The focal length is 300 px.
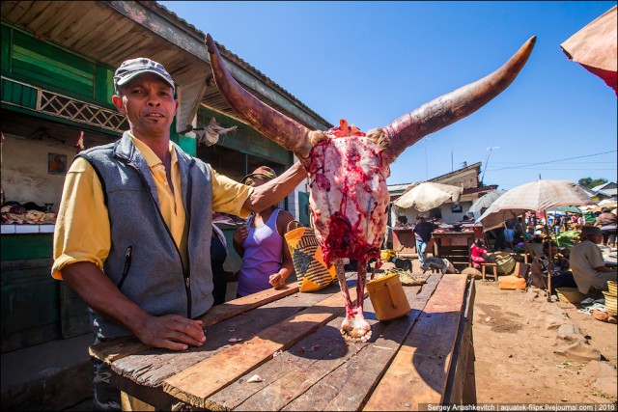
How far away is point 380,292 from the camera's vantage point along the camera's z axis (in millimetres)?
1915

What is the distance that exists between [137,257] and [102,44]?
4.71 m

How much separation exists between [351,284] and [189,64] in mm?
4876

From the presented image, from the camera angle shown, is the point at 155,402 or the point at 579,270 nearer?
the point at 155,402

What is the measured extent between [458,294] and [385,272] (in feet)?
3.37

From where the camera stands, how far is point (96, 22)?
4188 mm

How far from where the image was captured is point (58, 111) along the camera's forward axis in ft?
14.1

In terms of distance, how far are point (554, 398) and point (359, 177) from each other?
3.73 meters

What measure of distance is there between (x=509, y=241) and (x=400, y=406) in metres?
14.3

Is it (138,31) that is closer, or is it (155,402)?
(155,402)

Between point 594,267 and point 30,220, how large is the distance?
989cm

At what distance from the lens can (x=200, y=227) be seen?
1.79 metres

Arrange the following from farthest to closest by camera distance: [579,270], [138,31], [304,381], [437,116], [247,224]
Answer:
1. [579,270]
2. [138,31]
3. [247,224]
4. [437,116]
5. [304,381]

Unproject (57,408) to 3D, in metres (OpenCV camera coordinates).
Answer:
(-2.77, 2.23, 3.33)

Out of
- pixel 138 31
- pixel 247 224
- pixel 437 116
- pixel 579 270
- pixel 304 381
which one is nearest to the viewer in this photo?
pixel 304 381

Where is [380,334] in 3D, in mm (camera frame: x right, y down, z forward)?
(412, 736, 1730)

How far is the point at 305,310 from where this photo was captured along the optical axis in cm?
217

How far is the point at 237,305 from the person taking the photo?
2.23 metres

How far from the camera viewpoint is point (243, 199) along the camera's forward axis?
210cm

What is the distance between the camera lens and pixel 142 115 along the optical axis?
176 cm

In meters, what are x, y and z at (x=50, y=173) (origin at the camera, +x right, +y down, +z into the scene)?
(-5.34, -0.68, 6.24)

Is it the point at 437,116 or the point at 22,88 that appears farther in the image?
the point at 22,88

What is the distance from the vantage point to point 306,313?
6.83ft
